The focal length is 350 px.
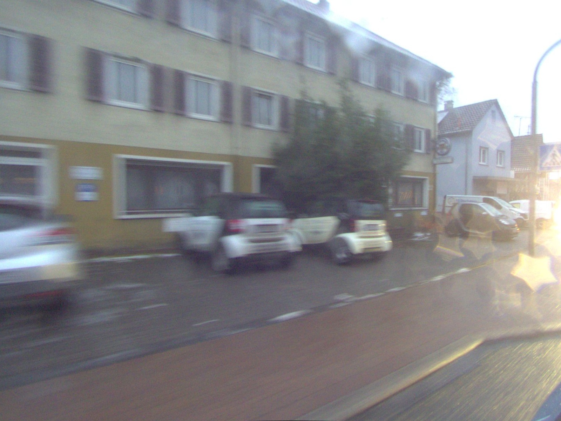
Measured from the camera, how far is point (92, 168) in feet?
28.8

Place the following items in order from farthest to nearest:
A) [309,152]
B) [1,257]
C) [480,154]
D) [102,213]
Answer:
[480,154] → [309,152] → [102,213] → [1,257]

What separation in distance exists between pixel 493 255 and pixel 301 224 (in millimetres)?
5727

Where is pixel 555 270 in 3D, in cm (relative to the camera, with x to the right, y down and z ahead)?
(621, 131, 760)

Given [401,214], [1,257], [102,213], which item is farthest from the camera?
[401,214]

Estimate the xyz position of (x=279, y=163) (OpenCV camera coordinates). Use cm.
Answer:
(-1, -152, 1176)

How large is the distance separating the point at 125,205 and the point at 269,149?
15.7 feet

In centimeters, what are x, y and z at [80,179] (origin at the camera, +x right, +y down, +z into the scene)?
(-484, -73, 865)

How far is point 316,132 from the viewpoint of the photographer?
10.9 meters

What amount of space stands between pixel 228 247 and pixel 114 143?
4.70m

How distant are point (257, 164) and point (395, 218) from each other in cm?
790

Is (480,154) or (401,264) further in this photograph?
(480,154)

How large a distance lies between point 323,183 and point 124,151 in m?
5.51

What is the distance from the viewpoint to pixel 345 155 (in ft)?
32.6

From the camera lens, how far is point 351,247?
7867mm

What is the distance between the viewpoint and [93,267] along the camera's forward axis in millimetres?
7208

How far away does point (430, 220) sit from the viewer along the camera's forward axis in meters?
17.7

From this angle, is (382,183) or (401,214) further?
(401,214)

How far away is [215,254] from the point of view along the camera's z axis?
7037mm

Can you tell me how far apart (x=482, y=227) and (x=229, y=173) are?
425 inches

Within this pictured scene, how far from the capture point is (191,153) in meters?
10.2

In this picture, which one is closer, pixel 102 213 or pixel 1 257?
pixel 1 257

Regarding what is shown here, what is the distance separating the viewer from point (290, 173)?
10.9 metres
